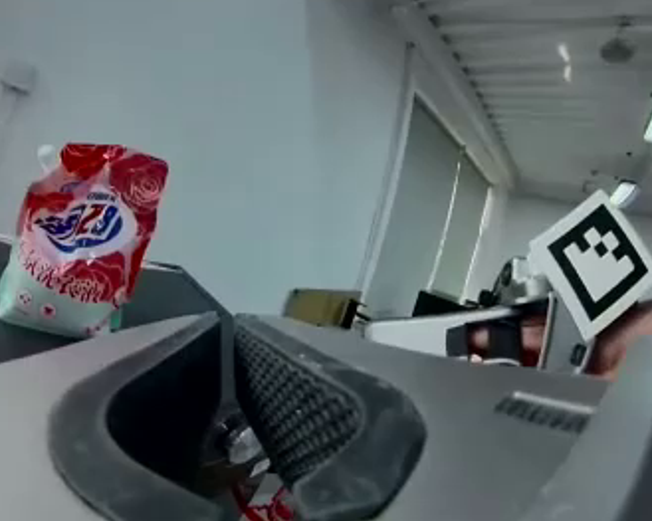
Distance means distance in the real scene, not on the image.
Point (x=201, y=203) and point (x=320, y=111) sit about 29.4 inches from each other.
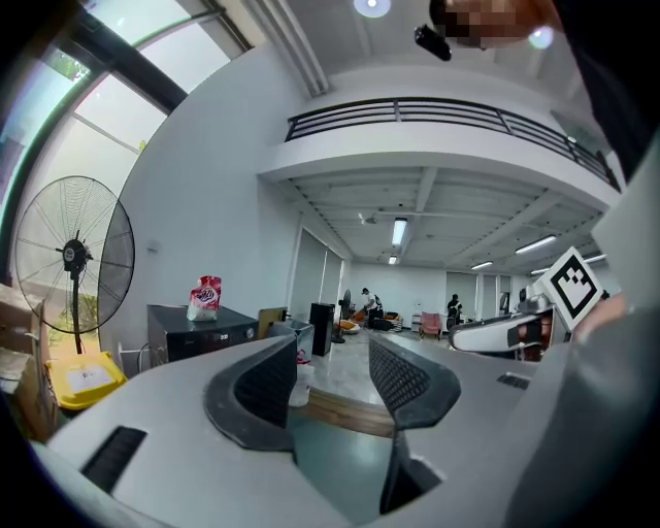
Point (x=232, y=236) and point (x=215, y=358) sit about 70.8 inches from each other.
